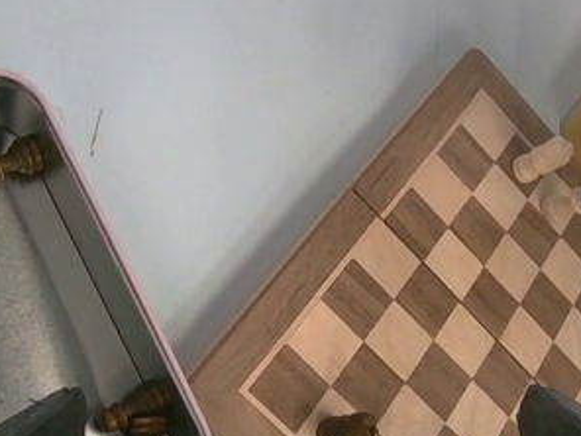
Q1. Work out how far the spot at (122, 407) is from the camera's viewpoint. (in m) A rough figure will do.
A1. About 0.32 metres

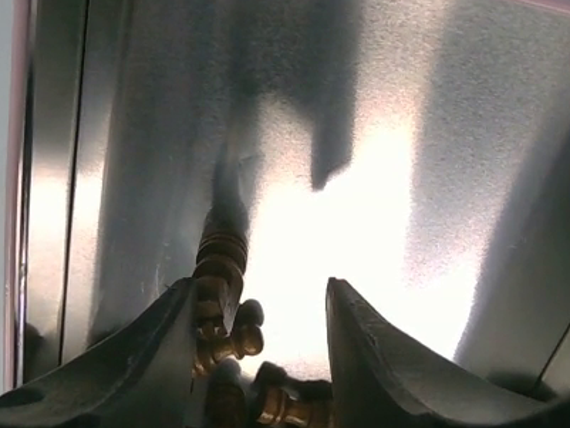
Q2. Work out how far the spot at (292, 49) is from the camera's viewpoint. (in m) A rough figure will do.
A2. About 0.15 metres

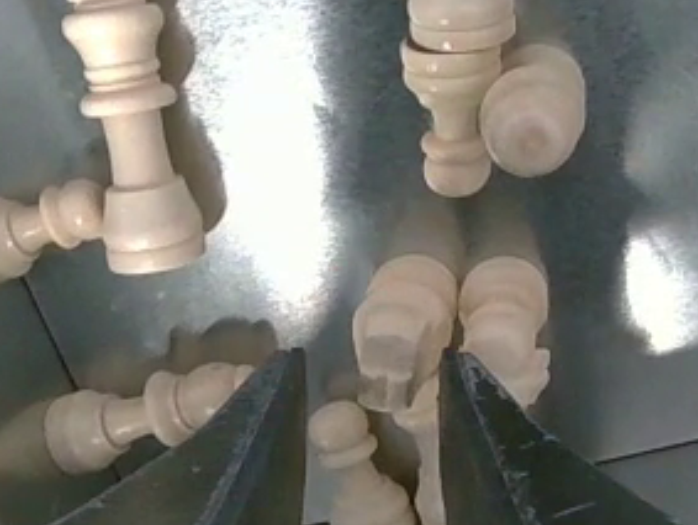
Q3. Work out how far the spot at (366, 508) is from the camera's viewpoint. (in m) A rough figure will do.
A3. About 0.18 metres

